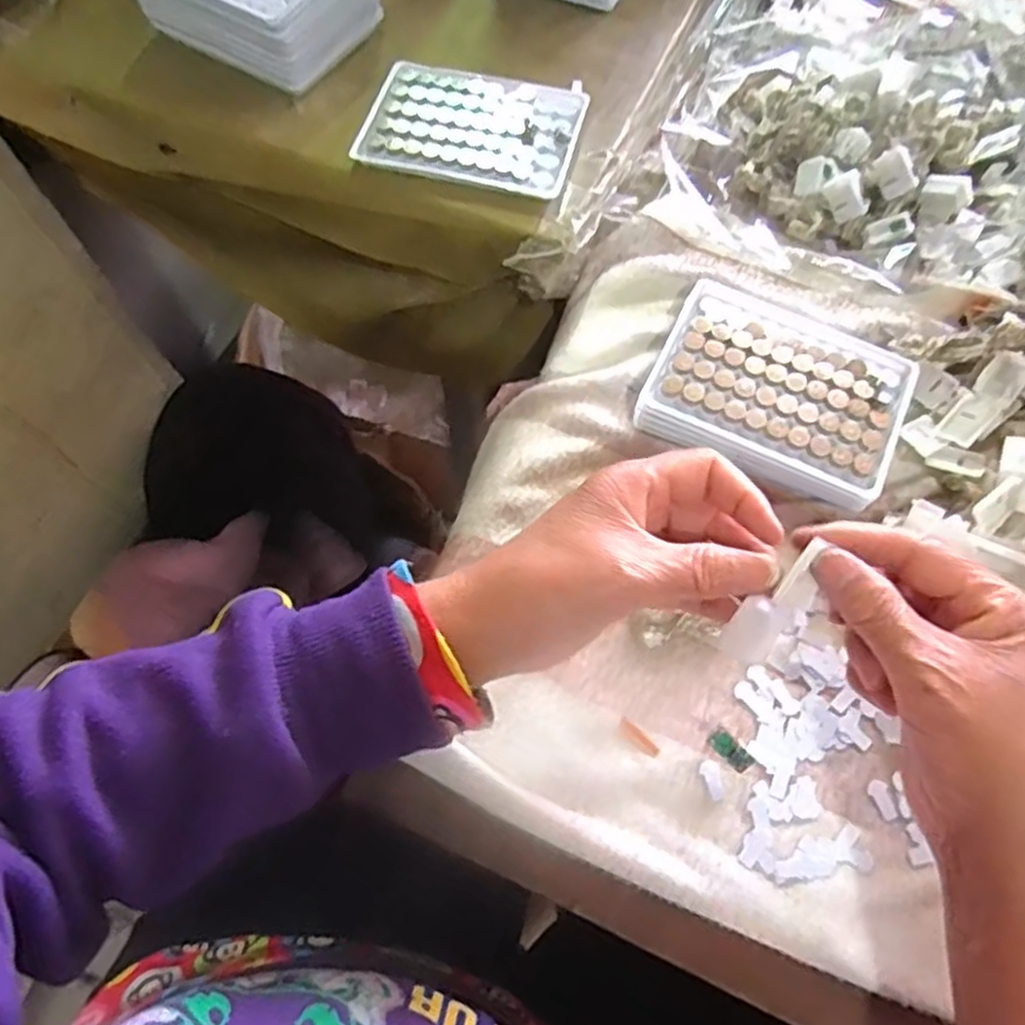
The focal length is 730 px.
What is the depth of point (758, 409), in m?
0.39
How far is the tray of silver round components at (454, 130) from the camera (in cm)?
45.7
